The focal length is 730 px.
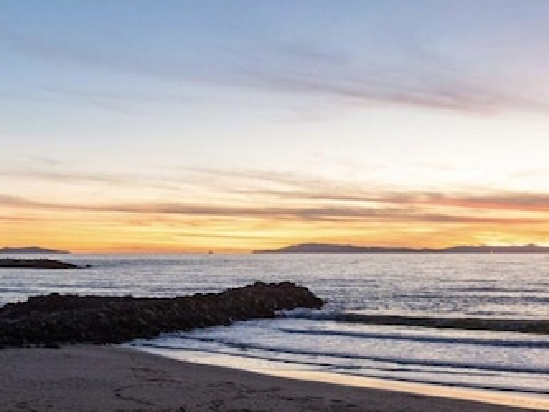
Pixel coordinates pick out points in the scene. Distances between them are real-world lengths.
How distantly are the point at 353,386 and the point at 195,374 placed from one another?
391cm

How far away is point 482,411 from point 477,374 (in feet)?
20.3

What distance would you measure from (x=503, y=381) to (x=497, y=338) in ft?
31.7

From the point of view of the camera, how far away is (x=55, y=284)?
7446 centimetres

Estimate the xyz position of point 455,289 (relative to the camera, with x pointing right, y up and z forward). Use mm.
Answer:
(15104, -6951, 59535)

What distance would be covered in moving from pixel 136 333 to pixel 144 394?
14.3m

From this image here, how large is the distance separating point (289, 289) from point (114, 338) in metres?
19.9

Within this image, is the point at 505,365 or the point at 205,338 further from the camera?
the point at 205,338

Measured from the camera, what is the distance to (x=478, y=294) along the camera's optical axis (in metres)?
52.8

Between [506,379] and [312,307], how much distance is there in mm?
25238

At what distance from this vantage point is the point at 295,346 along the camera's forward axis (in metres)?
25.4

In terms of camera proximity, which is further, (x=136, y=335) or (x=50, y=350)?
(x=136, y=335)

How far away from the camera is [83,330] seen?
2711 centimetres

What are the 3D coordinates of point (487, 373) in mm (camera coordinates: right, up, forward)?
(5780, -4554, 19343)

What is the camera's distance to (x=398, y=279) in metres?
78.3

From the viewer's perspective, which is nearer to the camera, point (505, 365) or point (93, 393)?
point (93, 393)

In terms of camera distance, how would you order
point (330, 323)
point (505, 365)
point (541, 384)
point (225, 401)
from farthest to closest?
point (330, 323) > point (505, 365) > point (541, 384) > point (225, 401)

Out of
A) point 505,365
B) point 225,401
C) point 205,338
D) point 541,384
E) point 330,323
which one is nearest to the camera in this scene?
point 225,401

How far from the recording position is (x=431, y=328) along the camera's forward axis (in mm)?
31055

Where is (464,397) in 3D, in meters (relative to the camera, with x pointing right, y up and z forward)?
(4.01, -4.06, 15.06)

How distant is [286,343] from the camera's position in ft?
86.4

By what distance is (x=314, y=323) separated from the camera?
1334 inches

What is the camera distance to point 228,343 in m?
26.7
